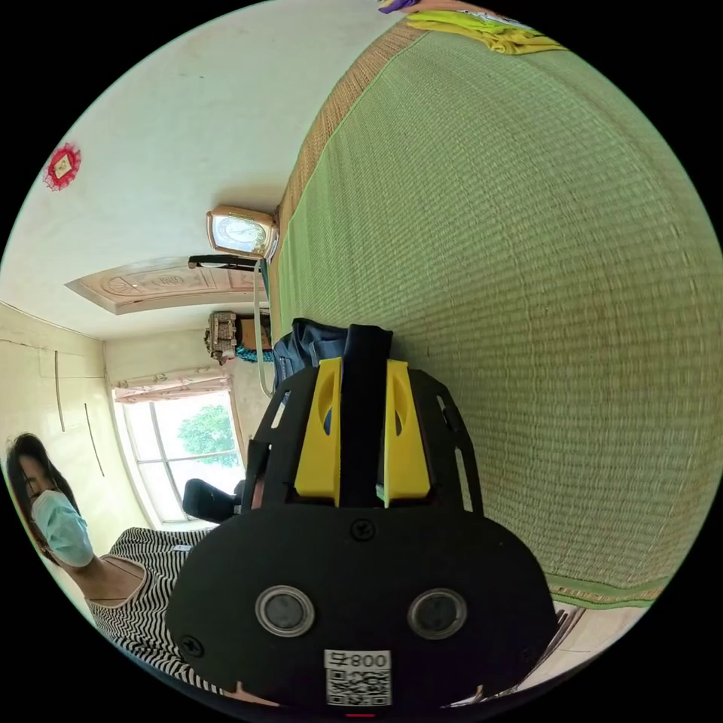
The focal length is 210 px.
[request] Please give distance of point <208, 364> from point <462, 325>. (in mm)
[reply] I get 4273 mm.
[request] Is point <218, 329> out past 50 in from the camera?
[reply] yes
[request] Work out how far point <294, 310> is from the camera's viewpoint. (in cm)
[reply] It's about 80.6 cm away.
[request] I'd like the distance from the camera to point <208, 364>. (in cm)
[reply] Maybe 326.1 cm.
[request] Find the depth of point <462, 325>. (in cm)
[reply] I'd say 19.5 cm.
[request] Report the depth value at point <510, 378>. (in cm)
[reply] Depth: 15.5 cm.
